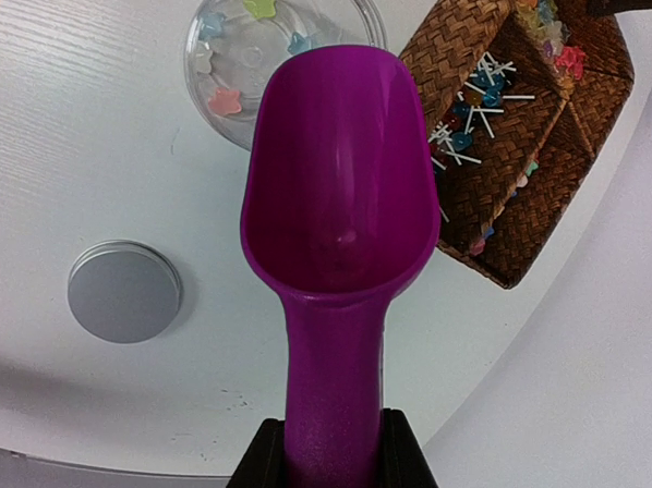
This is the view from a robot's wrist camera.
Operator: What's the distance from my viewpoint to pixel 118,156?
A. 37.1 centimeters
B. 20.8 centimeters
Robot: B. 20.8 centimeters
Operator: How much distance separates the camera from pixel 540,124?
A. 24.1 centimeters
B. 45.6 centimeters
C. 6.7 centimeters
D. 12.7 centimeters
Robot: A. 24.1 centimeters
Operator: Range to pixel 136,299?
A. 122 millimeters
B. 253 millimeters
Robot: B. 253 millimeters
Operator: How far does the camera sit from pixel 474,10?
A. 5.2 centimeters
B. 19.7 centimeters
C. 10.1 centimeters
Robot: B. 19.7 centimeters
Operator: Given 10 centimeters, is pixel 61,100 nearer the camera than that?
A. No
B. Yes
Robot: A. No
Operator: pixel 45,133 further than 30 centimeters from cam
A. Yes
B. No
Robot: B. No
